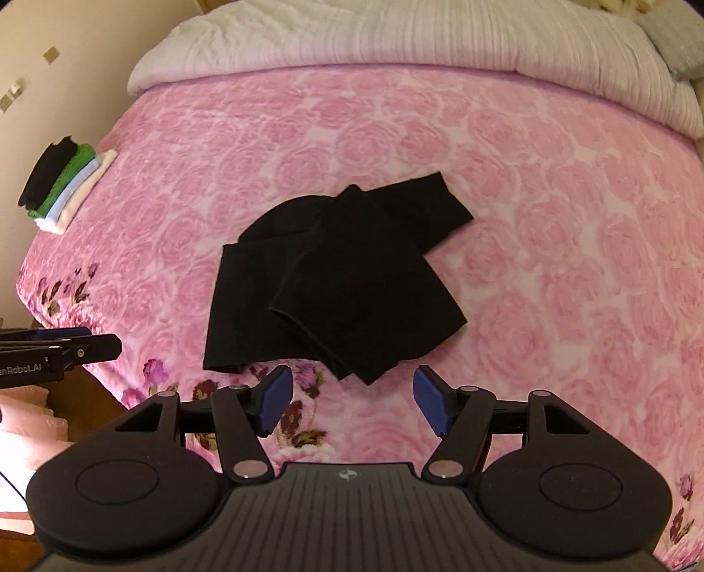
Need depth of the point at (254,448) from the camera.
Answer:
That's 0.065 m.
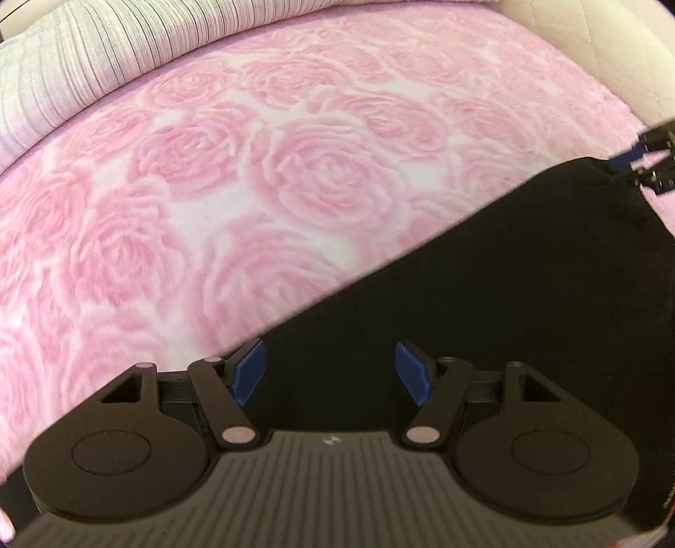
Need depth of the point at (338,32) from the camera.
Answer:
That's 0.375 m.
